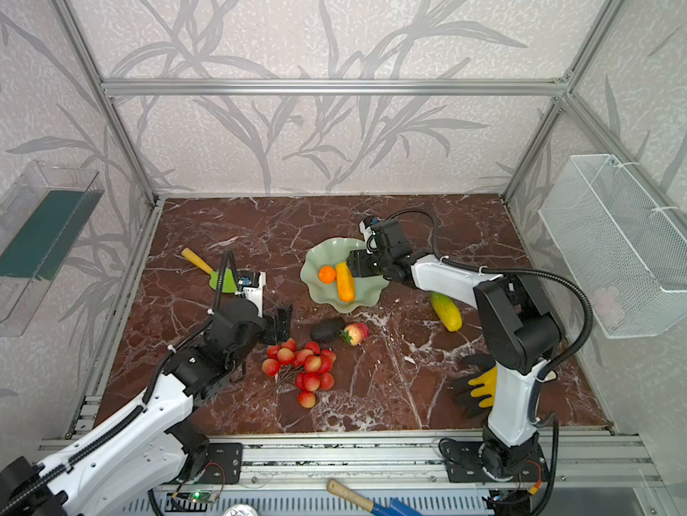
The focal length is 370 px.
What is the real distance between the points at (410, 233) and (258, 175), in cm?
51.8
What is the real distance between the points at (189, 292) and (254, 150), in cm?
45.9
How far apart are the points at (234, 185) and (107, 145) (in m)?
0.388
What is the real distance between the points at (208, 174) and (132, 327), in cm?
51.7
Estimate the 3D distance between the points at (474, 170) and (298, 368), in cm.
84.2
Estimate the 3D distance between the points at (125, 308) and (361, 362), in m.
0.633
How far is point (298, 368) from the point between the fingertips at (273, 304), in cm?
15.9
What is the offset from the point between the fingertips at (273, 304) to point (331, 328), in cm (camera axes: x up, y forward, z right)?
-7.6, 8.5, 13.0
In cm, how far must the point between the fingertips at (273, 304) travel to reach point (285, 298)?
18.5
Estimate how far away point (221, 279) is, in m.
0.590
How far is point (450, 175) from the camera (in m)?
1.237
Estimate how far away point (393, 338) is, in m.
0.929
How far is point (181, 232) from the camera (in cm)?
114.5
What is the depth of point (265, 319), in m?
0.705
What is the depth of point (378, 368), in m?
0.884
